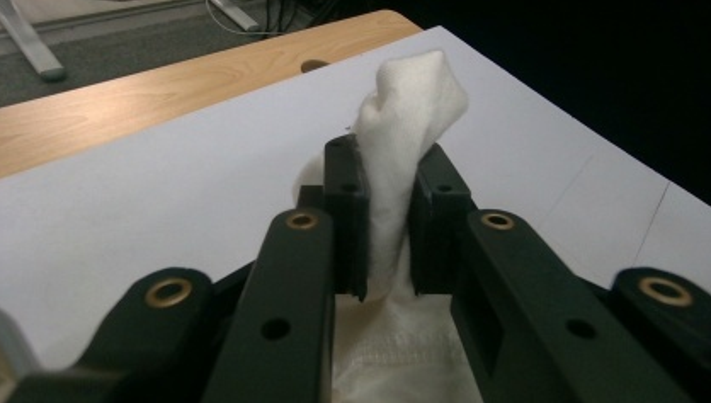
The straight-line distance between the cloth at (402,152) and the surface at (48,79) is 1466 mm.
Measured in 3D, the distance from the surface at (201,148) to the surface at (114,16) is 1542 mm.
distance from the surface at (517,39) to the surface at (540,136) is roughly 640 mm
